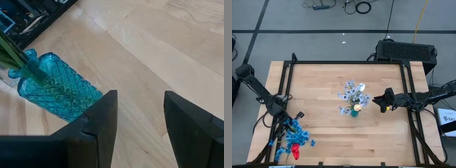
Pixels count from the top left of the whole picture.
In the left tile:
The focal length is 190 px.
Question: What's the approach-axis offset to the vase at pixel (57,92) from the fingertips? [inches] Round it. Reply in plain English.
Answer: Approximately 3 inches.

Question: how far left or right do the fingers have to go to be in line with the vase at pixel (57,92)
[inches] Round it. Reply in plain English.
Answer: 3 inches to the left, approximately.

